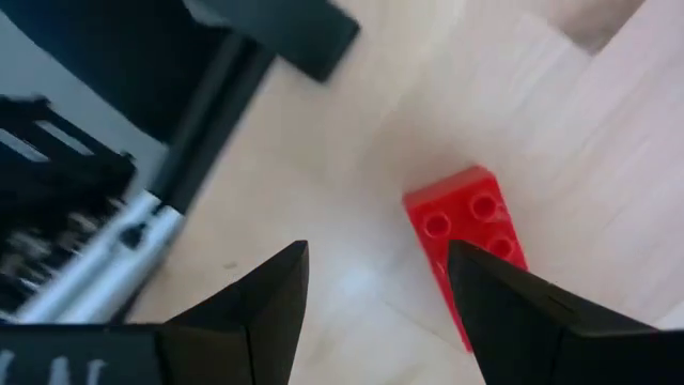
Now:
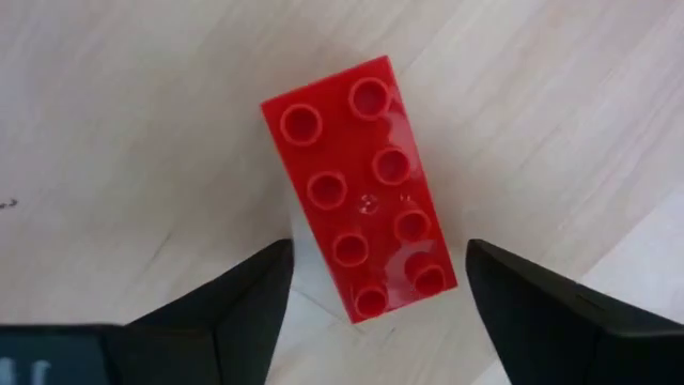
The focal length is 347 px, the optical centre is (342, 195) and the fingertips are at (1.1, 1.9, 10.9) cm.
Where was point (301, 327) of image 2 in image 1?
[426, 350]
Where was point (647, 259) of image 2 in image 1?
out of view
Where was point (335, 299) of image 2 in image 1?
[453, 333]
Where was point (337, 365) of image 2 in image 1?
[450, 378]
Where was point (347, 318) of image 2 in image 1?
[464, 347]
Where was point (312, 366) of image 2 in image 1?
[433, 377]
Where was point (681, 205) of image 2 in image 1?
out of view
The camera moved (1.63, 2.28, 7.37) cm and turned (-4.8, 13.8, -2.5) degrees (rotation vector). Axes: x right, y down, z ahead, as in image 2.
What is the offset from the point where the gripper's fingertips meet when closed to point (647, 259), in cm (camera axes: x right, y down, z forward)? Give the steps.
Match in image 1: out of view, so can't triangulate
Depth ~ 10.3 cm
Right of the camera = (x - centre x) * depth / focal length = (647 - 342) * 10.3 / 347 = 9.1 cm
Down from the camera = (y - centre y) * depth / focal length = (259 - 195) * 10.3 / 347 = 1.9 cm
Offset = (right, down, depth) - fingertips = (9.1, 1.9, 10.3) - (1.1, 1.9, 10.9) = (8.0, 0.0, -0.6) cm
Would closing now pinch that exact spot? no
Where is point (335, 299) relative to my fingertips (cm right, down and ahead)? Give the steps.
Match in image 1: (453, 333)
Lens distortion: too large to triangulate
Depth ~ 9.3 cm
Right of the camera = (x - centre x) * depth / focal length = (335 - 342) * 9.3 / 347 = -0.2 cm
Down from the camera = (y - centre y) * depth / focal length = (299 - 195) * 9.3 / 347 = 2.8 cm
Offset = (right, down, depth) - fingertips = (-0.2, 2.8, 9.3) - (1.1, 1.9, 10.9) = (-1.3, 0.9, -1.6) cm
Would closing now pinch that exact spot? yes
